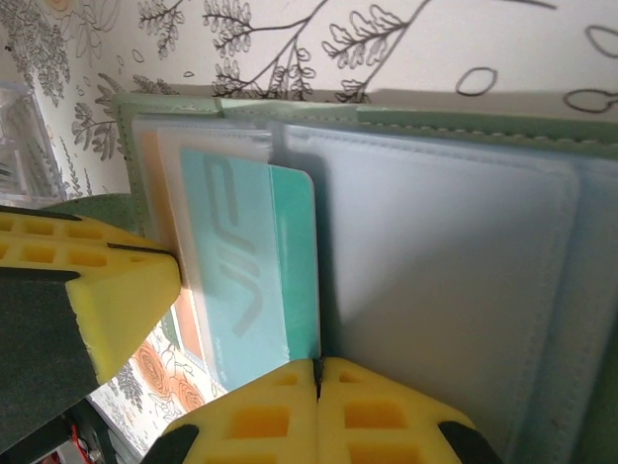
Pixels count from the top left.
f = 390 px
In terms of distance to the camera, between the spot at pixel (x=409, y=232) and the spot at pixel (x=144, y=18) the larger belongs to the spot at pixel (x=144, y=18).
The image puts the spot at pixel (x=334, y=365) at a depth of 85 mm.
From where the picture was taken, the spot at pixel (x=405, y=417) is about 68 mm away.
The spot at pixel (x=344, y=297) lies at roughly 83 mm from the camera.
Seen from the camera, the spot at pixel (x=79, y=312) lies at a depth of 100 mm.
